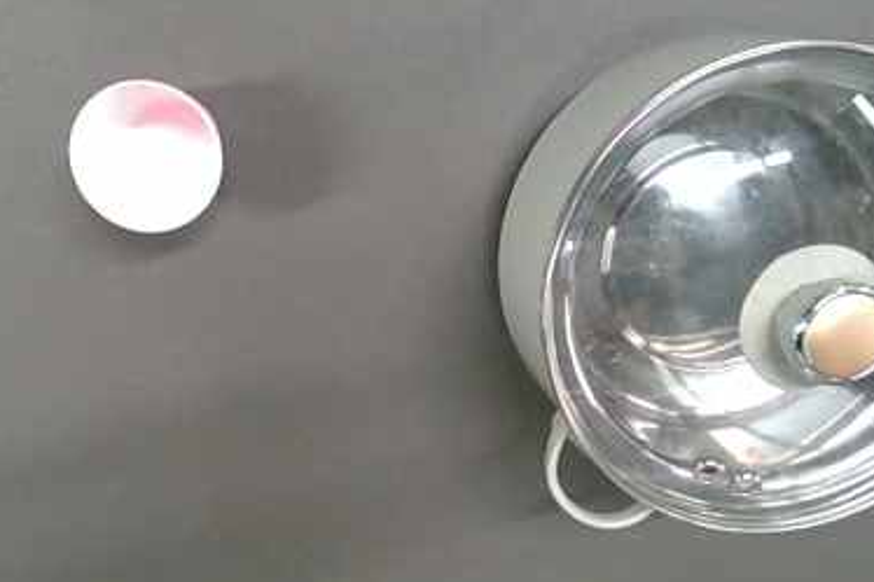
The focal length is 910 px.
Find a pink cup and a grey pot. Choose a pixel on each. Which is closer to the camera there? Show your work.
Pink cup: pixel (143, 153), depth ≈ 52.8 cm
Grey pot: pixel (536, 298), depth ≈ 46.6 cm
Compare the depths: 46.6 < 52.8
Closer: grey pot
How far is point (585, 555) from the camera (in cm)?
62.9
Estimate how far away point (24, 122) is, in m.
0.53
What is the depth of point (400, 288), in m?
0.57
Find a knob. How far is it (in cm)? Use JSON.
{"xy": [842, 335], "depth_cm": 39.0}
